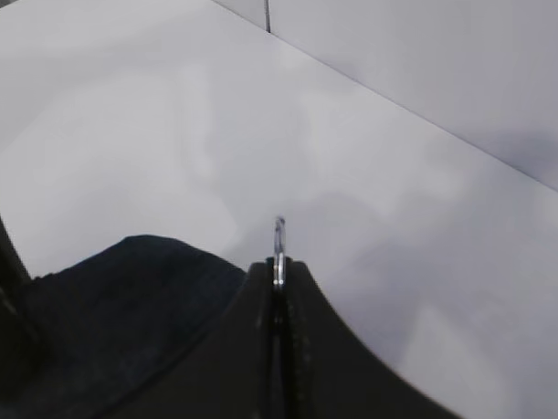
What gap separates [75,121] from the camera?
0.441m

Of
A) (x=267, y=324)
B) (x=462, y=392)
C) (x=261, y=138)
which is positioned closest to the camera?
(x=267, y=324)

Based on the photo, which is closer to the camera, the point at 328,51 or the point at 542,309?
the point at 542,309

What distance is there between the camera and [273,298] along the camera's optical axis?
0.101 meters

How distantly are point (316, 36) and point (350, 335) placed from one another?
429 millimetres

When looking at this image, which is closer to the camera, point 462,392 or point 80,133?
point 462,392

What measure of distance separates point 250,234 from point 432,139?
0.188 meters

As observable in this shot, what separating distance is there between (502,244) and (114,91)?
1.288ft

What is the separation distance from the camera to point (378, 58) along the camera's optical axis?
0.415 meters

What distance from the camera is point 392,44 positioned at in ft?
1.285

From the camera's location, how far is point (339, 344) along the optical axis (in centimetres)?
7.9

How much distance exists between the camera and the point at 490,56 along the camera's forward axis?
330mm

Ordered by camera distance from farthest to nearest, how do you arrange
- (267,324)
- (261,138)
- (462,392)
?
1. (261,138)
2. (462,392)
3. (267,324)

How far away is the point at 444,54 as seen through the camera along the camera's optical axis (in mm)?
358

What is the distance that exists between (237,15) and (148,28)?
0.357ft

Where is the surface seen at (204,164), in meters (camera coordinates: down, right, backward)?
(-0.040, -0.067, -0.403)

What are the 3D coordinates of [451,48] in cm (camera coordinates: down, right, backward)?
(-12.6, 13.5, -35.0)

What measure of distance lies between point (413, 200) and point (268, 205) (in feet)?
0.390

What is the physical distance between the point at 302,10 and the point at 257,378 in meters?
0.447

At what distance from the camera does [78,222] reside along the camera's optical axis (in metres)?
0.371

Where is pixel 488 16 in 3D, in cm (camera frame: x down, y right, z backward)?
(-13.5, 14.6, -31.2)

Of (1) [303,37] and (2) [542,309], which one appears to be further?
(1) [303,37]

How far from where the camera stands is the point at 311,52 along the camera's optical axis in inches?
18.98
